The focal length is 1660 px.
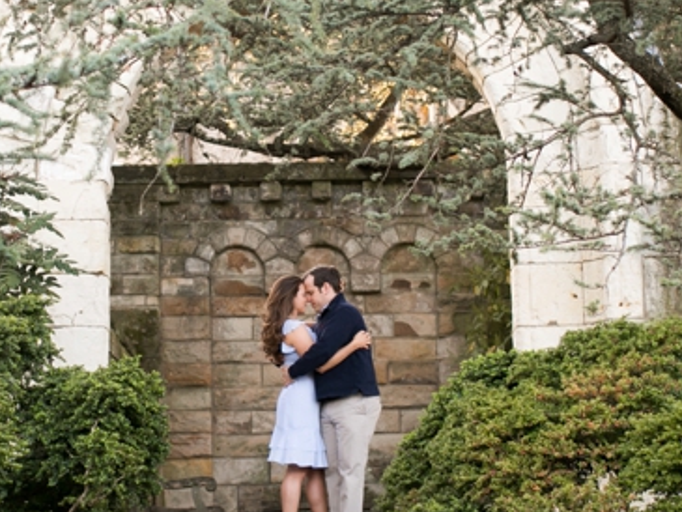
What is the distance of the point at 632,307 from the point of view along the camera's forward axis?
32.2 feet

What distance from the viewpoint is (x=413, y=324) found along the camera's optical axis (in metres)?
12.7

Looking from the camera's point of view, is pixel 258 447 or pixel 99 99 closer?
pixel 99 99

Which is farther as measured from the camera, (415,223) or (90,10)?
(415,223)

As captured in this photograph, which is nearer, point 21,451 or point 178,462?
point 21,451

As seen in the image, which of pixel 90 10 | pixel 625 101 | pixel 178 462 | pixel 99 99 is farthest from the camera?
pixel 178 462

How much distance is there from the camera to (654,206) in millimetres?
9432

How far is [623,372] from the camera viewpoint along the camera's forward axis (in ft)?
24.9

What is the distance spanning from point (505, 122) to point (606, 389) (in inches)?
124

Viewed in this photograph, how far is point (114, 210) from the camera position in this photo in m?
12.3

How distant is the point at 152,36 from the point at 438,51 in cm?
401

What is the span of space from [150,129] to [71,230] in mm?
913

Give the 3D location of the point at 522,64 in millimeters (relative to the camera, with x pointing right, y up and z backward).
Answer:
(1010, 1072, -9335)

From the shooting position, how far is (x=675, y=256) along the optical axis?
889cm

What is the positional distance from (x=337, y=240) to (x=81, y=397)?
5.15 meters

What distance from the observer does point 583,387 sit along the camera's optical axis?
24.7 feet

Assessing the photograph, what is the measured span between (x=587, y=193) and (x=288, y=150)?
450 centimetres

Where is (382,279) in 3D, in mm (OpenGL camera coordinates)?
(308, -175, -12676)

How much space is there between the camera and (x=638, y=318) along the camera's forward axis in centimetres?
978

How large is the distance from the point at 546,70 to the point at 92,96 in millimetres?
5577

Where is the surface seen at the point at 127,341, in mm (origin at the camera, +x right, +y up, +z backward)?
(-1579, -630, -12261)

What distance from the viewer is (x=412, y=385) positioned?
41.5ft

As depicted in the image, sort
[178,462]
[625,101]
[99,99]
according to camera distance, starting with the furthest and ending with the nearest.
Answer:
1. [178,462]
2. [625,101]
3. [99,99]
